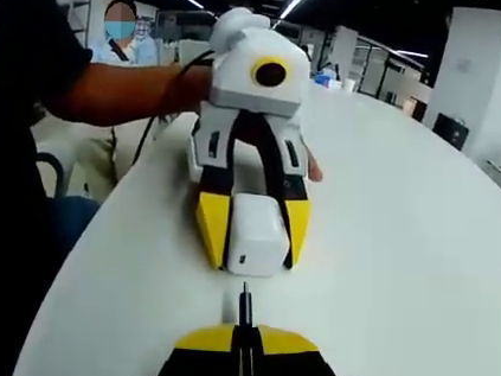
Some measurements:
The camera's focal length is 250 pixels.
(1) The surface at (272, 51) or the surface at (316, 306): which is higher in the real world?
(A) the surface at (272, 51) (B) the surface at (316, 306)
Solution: A
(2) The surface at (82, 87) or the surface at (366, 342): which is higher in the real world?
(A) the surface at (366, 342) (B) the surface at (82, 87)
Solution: B
